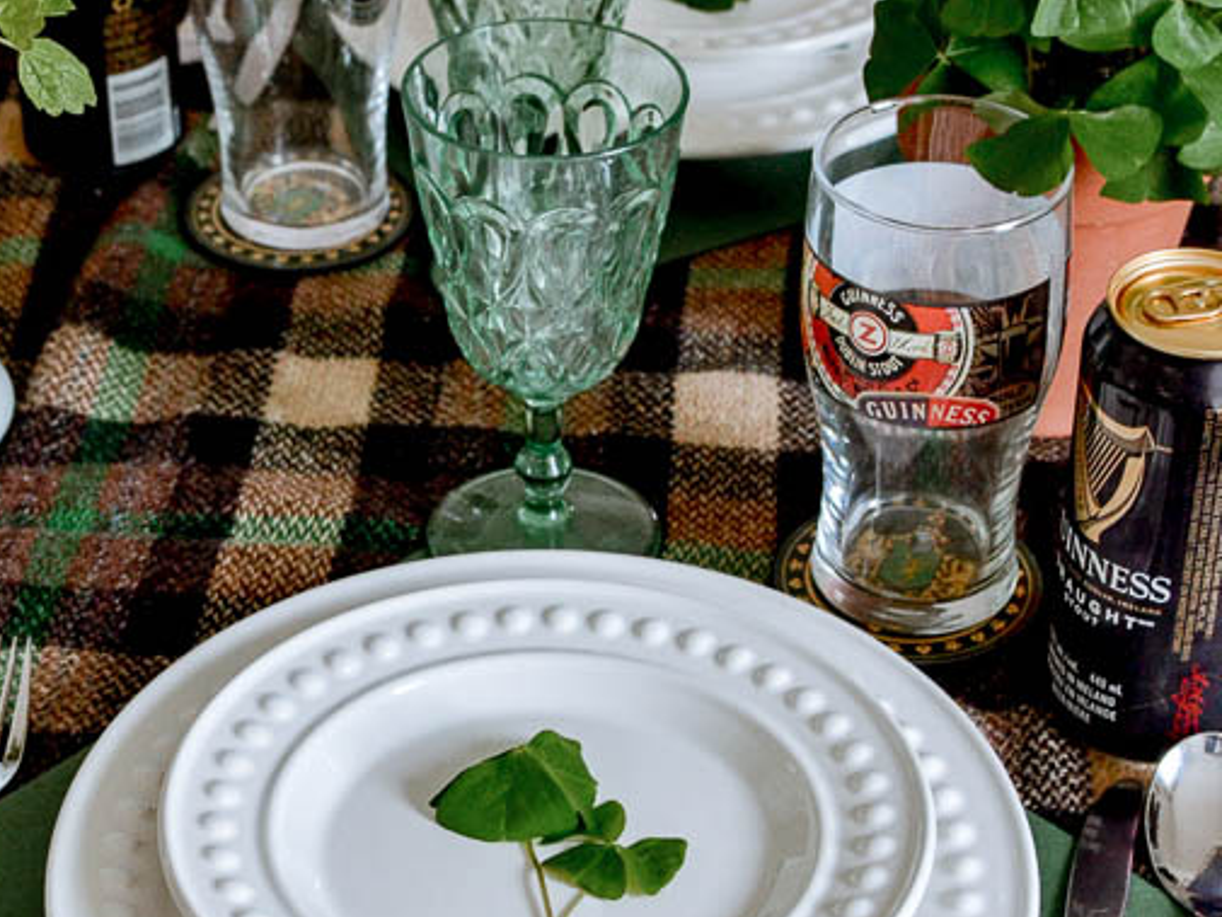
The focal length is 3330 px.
Input: Could a parallel gripper set to 100 mm close around the green glass goblet located at [543, 248]?
Output: yep
Input: What's the biggest dimension of the wooden coaster located at [906, 642]?
Output: 83 mm
Input: How long is the green glass goblet located at [543, 248] from one end to the other?
Output: 169 mm
